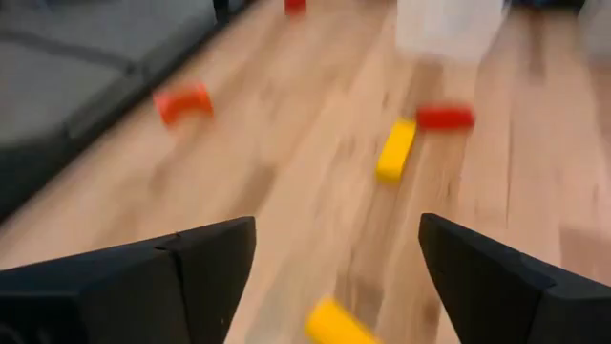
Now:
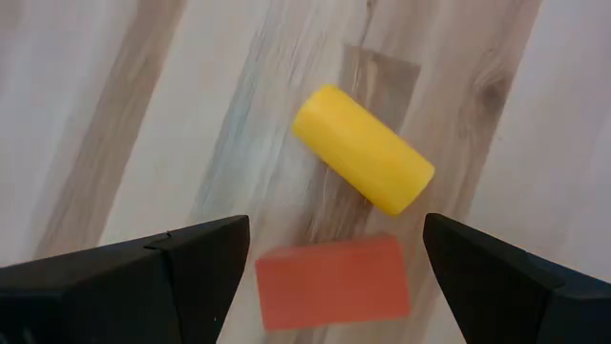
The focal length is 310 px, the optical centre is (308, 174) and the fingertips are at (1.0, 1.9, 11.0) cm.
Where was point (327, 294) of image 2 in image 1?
out of view
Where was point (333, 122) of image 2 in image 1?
[330, 325]
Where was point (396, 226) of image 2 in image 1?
out of view
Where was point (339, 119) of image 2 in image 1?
[334, 323]
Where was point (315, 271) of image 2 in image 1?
out of view
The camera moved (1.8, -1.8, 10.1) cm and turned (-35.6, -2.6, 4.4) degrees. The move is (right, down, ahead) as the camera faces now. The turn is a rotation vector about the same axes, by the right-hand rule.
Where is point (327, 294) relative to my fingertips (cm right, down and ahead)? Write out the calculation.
Same point in image 1: out of view, so can't triangulate
Depth by eye: about 13.3 cm
Right of the camera = (x - centre x) * depth / focal length = (327 - 308) * 13.3 / 310 = 0.8 cm
Down from the camera = (y - centre y) * depth / focal length = (294 - 174) * 13.3 / 310 = 5.1 cm
Offset = (right, down, depth) - fingertips = (0.8, 5.1, 13.3) - (1.0, 1.9, 11.0) = (-0.2, 3.2, 2.3) cm
If I closed now, would that point be between the fingertips? no
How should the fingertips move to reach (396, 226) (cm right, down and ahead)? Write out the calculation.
Same point in image 1: out of view, so can't triangulate
Depth by eye: about 16.5 cm
Right of the camera = (x - centre x) * depth / focal length = (396 - 308) * 16.5 / 310 = 4.7 cm
Down from the camera = (y - centre y) * depth / focal length = (226 - 174) * 16.5 / 310 = 2.8 cm
Offset = (right, down, depth) - fingertips = (4.7, 2.8, 16.5) - (1.0, 1.9, 11.0) = (3.7, 0.9, 5.5) cm
If I closed now, would that point be between the fingertips? no
